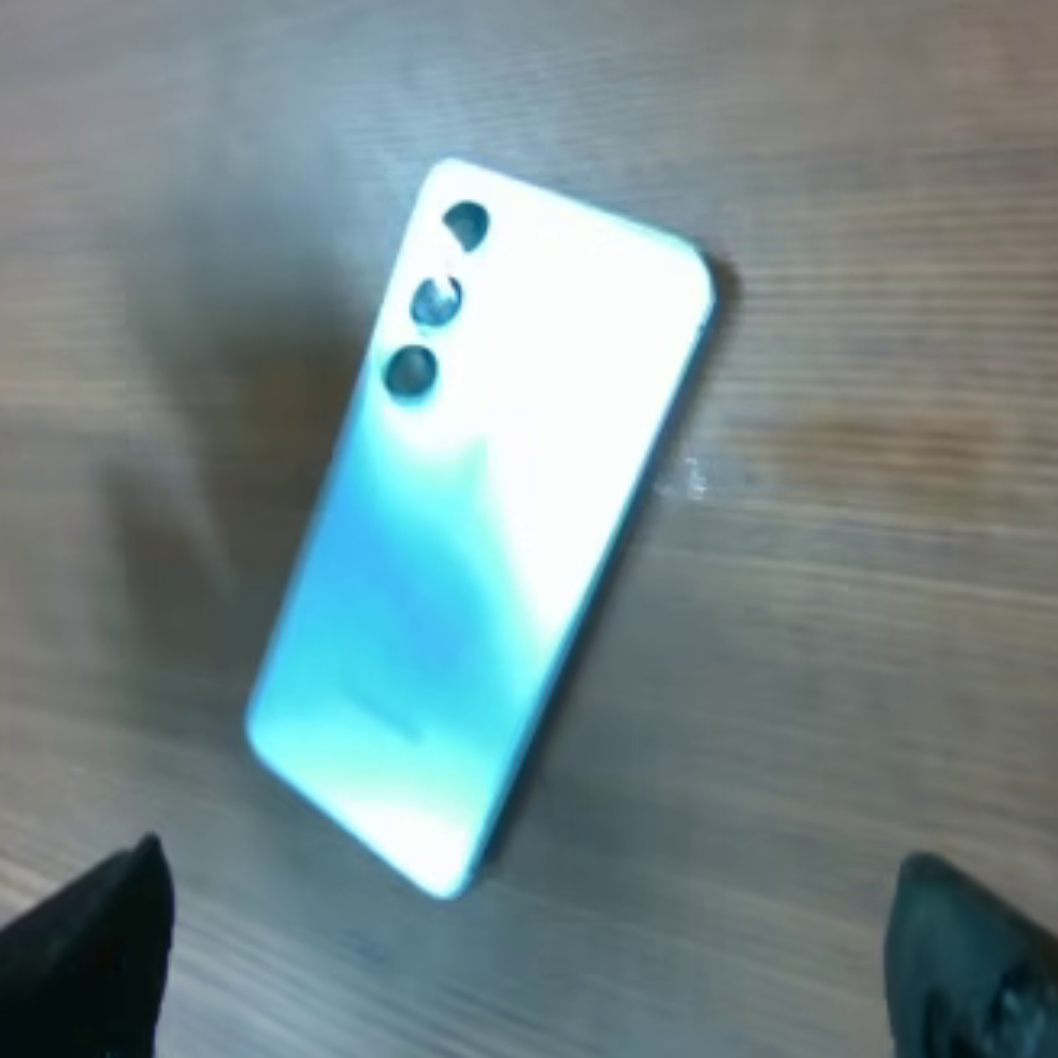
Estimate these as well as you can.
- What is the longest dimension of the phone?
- 14.6 cm
